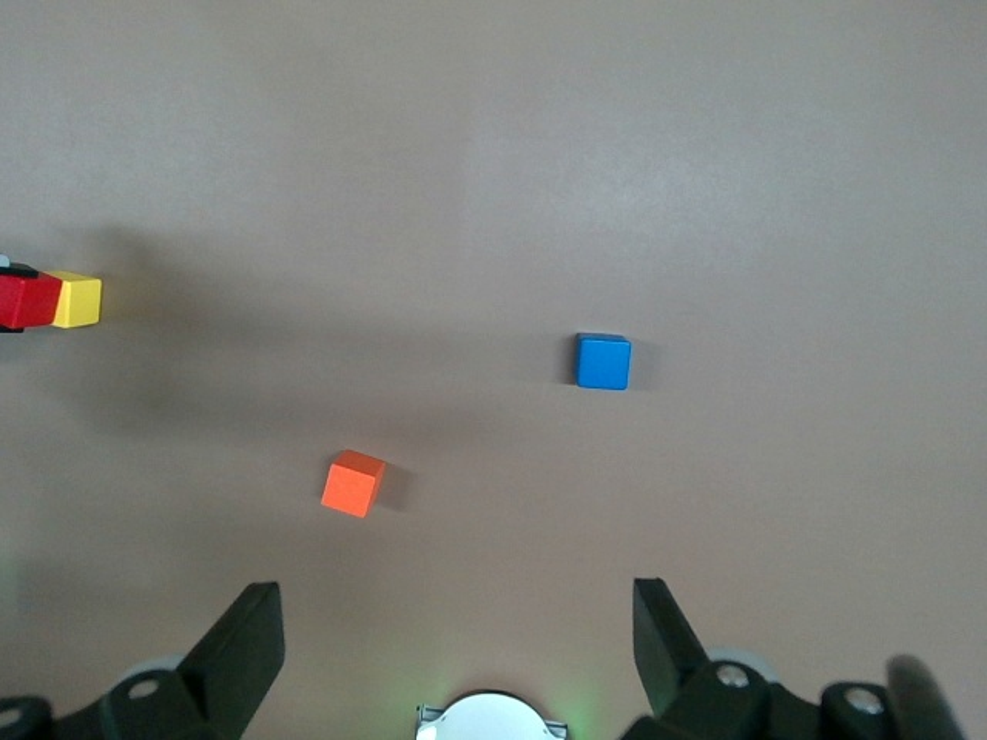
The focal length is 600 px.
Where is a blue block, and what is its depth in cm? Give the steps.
Pixel: (602, 353)
Endpoints: (602, 389), (604, 335)
Apparent size = sqrt((604 - 602)^2 + (389 - 335)^2) = 54 px
Real size: about 5.4 cm
Depth = focal length * real size / apparent size = 600 * 5.4 / 54 = 60.0 cm
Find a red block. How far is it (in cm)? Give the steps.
Pixel: (28, 299)
Endpoints: (30, 278), (30, 326)
Apparent size = 326 - 278 = 48 px
Real size: about 4.6 cm
Depth = focal length * real size / apparent size = 600 * 4.6 / 48 = 57.5 cm
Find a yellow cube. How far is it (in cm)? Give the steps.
Pixel: (80, 296)
Endpoints: (74, 273), (74, 327)
Apparent size = 327 - 273 = 54 px
Real size: about 5.7 cm
Depth = focal length * real size / apparent size = 600 * 5.7 / 54 = 63.3 cm
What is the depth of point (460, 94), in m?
0.594
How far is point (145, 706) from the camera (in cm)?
9.8
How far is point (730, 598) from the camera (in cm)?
68.8
